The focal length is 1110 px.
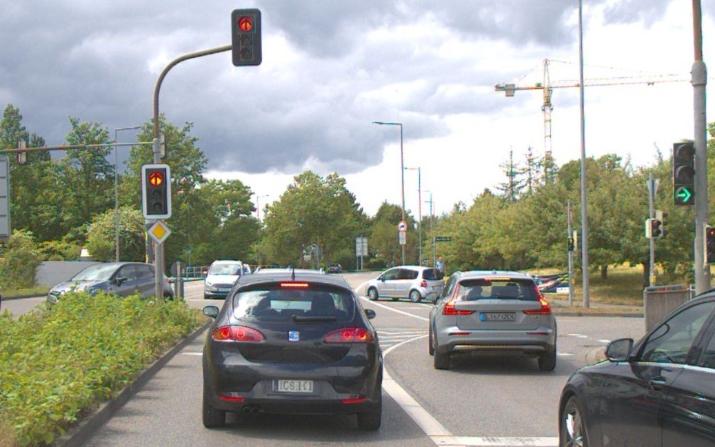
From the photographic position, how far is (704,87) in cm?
1522

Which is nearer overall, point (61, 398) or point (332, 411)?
point (61, 398)

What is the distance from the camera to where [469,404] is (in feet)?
42.1

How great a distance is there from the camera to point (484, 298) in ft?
54.0

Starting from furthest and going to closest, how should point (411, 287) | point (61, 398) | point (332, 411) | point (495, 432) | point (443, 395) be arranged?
point (411, 287), point (443, 395), point (495, 432), point (332, 411), point (61, 398)

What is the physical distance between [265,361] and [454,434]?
193cm

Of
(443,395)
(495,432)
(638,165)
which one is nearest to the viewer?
(495,432)

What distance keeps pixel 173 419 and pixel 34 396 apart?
2129 mm

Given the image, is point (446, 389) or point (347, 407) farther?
point (446, 389)

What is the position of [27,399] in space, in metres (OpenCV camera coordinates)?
(-2.65, 1.35, 8.74)

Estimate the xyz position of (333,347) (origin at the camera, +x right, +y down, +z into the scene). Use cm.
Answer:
(-22, 108, 1014)

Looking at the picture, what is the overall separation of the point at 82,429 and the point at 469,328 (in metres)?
8.20

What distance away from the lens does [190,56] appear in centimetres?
2438

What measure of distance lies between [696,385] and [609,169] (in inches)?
1921

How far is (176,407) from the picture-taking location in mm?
12108

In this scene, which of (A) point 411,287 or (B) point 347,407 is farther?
(A) point 411,287

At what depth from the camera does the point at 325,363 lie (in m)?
10.1

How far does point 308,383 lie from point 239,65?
14693 mm

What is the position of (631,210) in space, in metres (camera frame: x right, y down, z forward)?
(13.03, -0.56, 54.15)

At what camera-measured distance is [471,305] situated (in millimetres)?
16496

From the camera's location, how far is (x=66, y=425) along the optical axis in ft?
29.7

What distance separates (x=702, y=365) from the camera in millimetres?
6636

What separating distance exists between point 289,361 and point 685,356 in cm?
433
